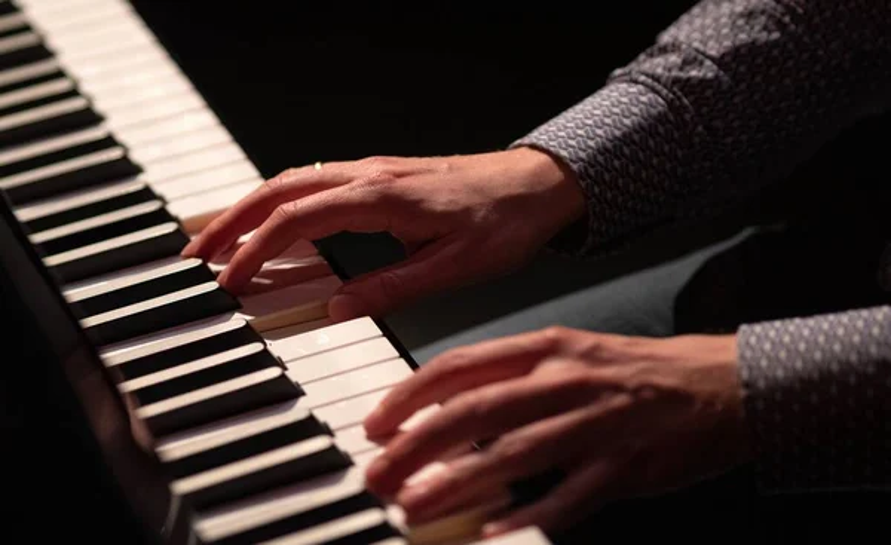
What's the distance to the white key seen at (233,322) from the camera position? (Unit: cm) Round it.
92 centimetres.
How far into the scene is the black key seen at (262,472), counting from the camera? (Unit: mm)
818 millimetres.
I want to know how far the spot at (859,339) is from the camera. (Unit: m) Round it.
0.86 metres.
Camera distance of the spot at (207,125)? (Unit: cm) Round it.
109 centimetres.
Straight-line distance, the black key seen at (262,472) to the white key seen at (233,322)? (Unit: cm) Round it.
12 centimetres.
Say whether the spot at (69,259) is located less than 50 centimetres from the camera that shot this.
No.
